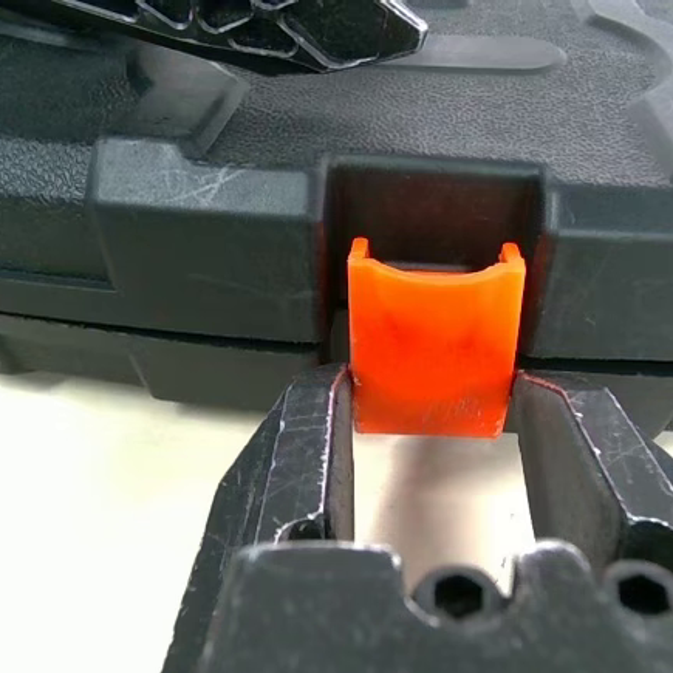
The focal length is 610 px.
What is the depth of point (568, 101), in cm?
11.6
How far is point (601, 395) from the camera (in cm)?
8.9
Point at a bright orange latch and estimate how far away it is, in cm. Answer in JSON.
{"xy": [433, 336], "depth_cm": 9.8}
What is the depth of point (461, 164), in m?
0.096
